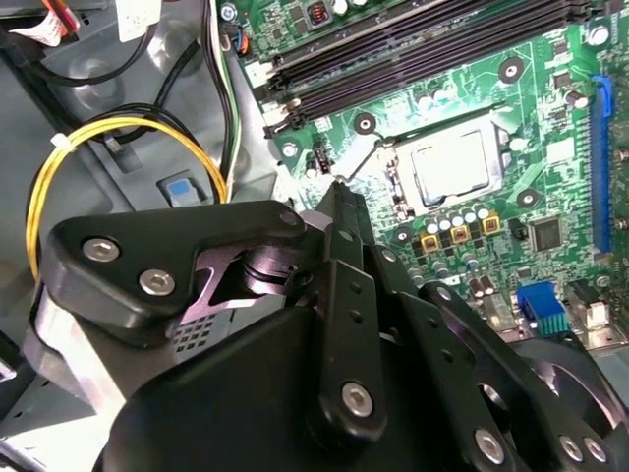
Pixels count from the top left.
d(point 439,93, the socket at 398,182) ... 51 mm.
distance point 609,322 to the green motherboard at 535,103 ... 149 mm.
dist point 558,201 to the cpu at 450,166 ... 73 mm.
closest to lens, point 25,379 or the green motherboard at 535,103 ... Point 25,379.
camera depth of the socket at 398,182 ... 223 mm.
